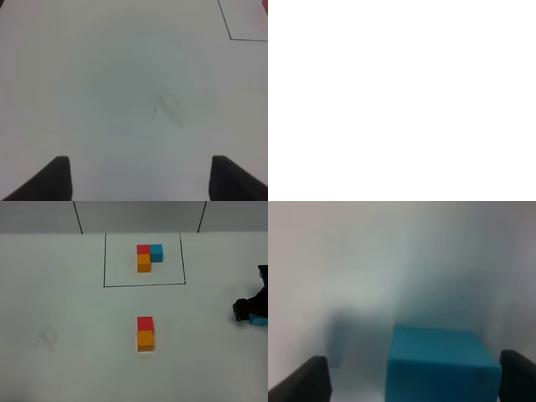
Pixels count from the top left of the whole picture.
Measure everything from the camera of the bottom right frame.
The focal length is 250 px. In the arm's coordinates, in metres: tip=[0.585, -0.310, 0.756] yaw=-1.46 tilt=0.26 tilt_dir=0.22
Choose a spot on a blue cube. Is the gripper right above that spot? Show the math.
Blue cube: at (444, 364)
Spot straight below the gripper: (410, 367)
Gap right in the image ≈ 0.010 m
Gap up in the image ≈ 0.015 m
Image right, in the arm's axes = (cos(yaw), sin(yaw)) = (cos(-1.46), sin(-1.46)) = (0.111, -0.994)
Image up, in the arm's axes = (-sin(yaw), cos(yaw)) = (0.994, 0.111)
Move = gap right * image right + gap up * image up = 0.010 * (0.111, -0.994) + 0.015 * (0.994, 0.111) = (0.016, -0.008) m
Target = tip + move = (0.585, -0.310) + (0.016, -0.008) = (0.601, -0.318) m
Distance to move = sqrt(0.016^2 + (-0.008)^2) = 0.018 m
Lined up (within 0.02 m)? 0.018 < 0.02, so yes
